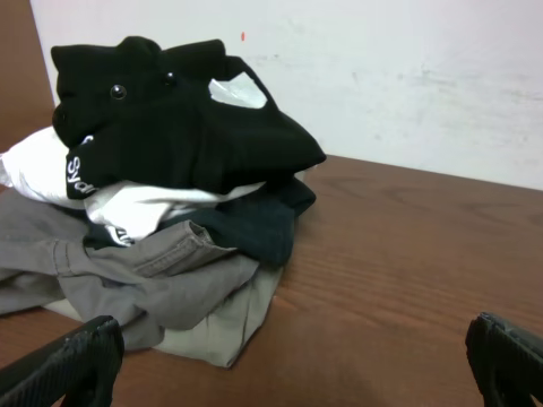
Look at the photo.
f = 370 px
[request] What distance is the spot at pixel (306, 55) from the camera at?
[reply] 55.5 cm
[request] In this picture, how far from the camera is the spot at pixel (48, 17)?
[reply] 62.7 cm
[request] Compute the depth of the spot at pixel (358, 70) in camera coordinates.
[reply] 54.7 cm
